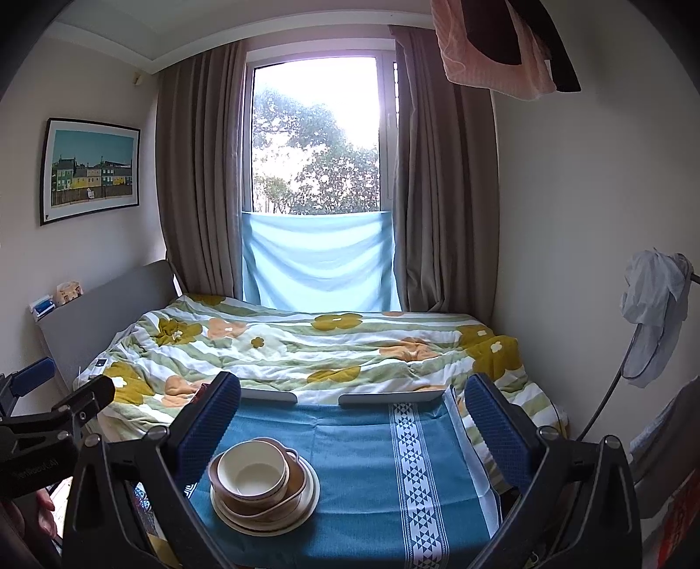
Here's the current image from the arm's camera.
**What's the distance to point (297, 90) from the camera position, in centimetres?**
136.2

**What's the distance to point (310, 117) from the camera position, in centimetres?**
143.4

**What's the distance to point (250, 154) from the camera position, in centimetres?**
146.6

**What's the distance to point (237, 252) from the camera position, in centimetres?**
160.8

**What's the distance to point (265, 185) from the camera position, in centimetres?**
158.1

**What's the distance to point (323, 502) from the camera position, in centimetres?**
36.6

